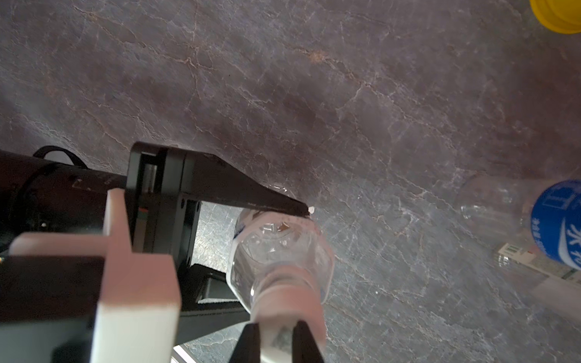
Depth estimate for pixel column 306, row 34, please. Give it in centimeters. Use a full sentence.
From where the picture was taken, pixel column 306, row 34 is about 30.8 centimetres away.

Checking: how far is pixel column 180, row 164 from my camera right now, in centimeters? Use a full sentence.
The distance between the lens and pixel column 180, row 164 is 12.7 centimetres.

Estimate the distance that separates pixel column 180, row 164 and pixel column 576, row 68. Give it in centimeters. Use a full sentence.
The distance separating pixel column 180, row 164 and pixel column 576, row 68 is roughly 43.8 centimetres.

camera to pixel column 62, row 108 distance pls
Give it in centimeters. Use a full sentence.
The distance between the camera and pixel column 62, row 108 comes out to 30.3 centimetres.

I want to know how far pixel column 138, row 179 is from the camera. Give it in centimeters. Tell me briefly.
Pixel column 138, row 179 is at a depth of 12.6 centimetres.

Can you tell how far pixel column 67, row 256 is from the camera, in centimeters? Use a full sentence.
Seen from the camera, pixel column 67, row 256 lies at a depth of 7.2 centimetres.

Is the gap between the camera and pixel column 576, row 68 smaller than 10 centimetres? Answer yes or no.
No

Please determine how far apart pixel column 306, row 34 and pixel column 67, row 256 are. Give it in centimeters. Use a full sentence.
The 3D distance between pixel column 306, row 34 and pixel column 67, row 256 comes to 30.9 centimetres.

